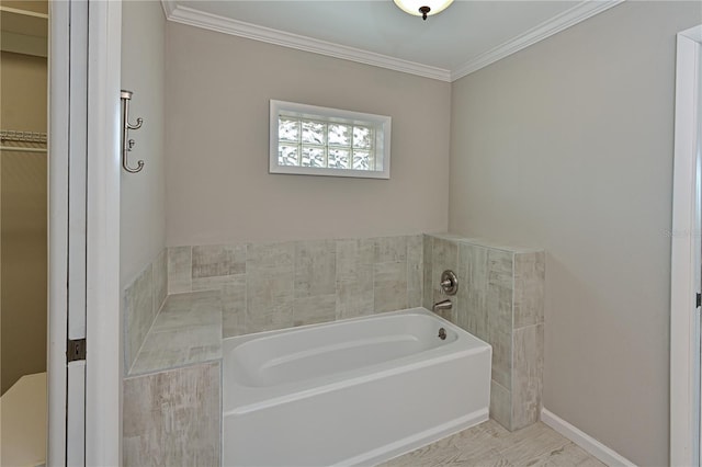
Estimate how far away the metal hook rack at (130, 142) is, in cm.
114.5
